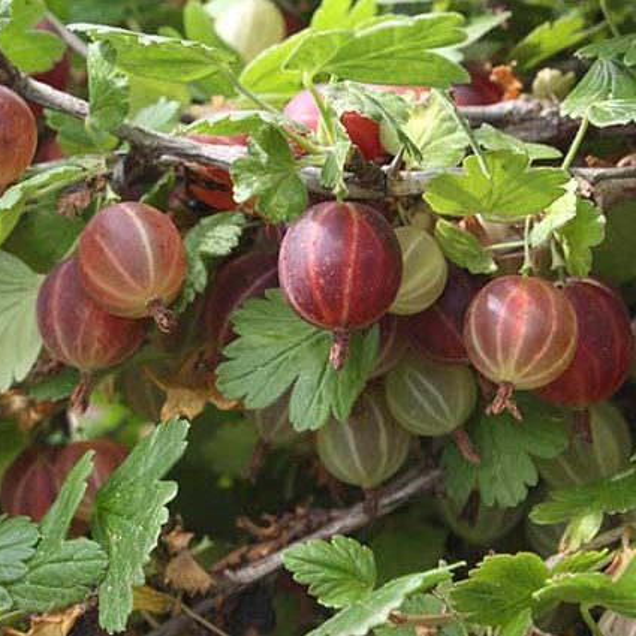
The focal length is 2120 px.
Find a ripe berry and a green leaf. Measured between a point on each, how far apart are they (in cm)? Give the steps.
Ripe berry: at (340, 270), depth ≈ 31.4 cm
Green leaf: at (135, 517), depth ≈ 33.3 cm
Offset across the image ≈ 4.8 cm
Depth offset = 33.3 − 31.4 = 1.9 cm
Total distance = √(offset across the image² + depth offset²) = √(4.8² + 1.9²) = 5.2 cm
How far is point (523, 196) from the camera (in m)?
0.320
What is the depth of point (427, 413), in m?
0.347
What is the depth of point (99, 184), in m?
0.350
